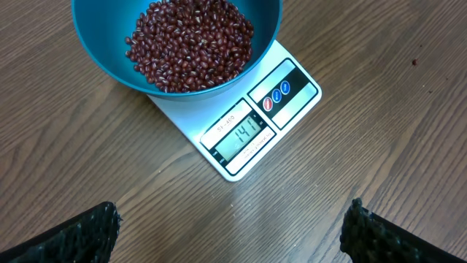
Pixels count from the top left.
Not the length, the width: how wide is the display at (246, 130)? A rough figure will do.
2 cm
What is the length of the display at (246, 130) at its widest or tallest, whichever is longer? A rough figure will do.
5 cm
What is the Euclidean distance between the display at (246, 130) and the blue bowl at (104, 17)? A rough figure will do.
17 cm
